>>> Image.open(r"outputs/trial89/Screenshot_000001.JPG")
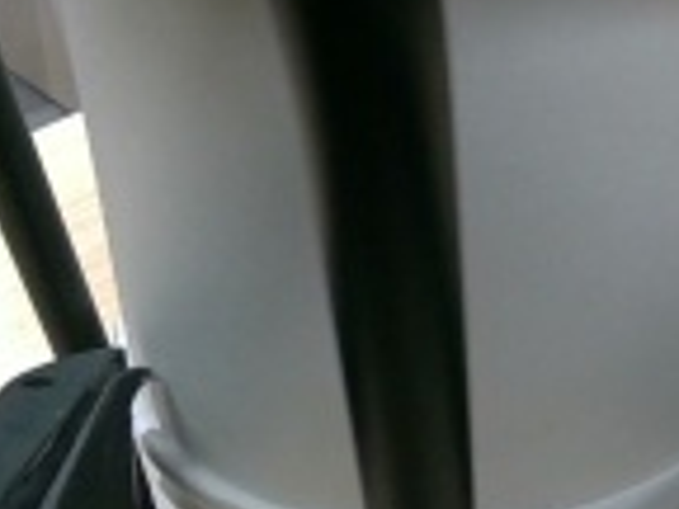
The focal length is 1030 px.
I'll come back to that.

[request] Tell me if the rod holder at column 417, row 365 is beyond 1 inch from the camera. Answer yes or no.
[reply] yes
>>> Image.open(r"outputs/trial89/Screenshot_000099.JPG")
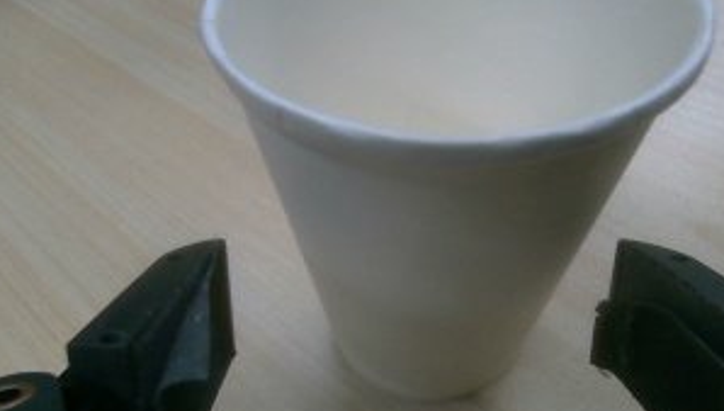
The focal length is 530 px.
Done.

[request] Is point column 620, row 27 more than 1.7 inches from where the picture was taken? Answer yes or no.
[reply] yes
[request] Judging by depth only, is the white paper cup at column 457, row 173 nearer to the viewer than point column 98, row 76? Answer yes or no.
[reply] yes
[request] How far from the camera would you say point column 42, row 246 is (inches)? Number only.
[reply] 6.9
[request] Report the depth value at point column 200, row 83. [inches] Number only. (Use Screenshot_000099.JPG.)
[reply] 9.2
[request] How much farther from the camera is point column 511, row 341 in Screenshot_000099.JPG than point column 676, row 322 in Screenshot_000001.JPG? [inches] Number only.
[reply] 1.7
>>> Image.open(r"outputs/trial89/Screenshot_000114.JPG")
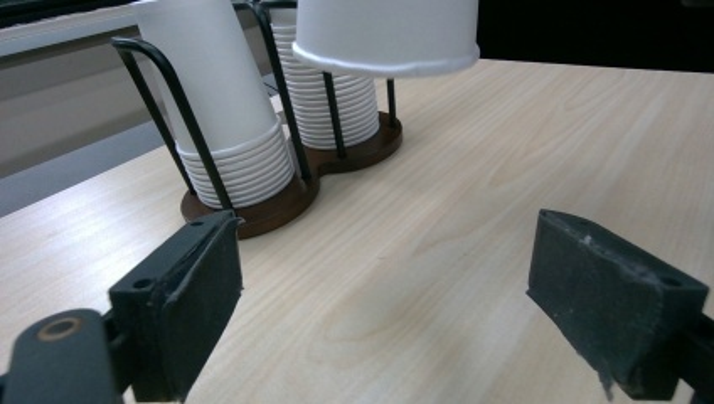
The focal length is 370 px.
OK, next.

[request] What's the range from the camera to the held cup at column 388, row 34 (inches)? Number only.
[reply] 4.8
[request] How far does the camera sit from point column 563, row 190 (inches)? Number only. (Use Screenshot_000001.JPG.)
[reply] 2.4
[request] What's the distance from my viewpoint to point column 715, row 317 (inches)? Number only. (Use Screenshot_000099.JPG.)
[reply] 2.7
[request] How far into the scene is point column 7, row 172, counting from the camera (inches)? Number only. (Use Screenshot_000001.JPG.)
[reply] 4.1
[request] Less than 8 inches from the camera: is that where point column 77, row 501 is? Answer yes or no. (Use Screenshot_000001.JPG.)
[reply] yes
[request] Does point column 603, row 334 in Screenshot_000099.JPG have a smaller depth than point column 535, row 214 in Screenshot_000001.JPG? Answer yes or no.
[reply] no
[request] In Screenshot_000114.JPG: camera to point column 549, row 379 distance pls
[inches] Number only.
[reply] 5.7
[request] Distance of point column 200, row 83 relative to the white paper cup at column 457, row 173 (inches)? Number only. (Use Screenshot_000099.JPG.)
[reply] 7.8
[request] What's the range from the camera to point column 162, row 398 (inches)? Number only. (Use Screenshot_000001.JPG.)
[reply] 3.3
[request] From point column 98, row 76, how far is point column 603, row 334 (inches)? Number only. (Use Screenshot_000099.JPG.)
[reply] 9.3
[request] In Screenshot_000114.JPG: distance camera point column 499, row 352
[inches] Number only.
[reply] 6.2
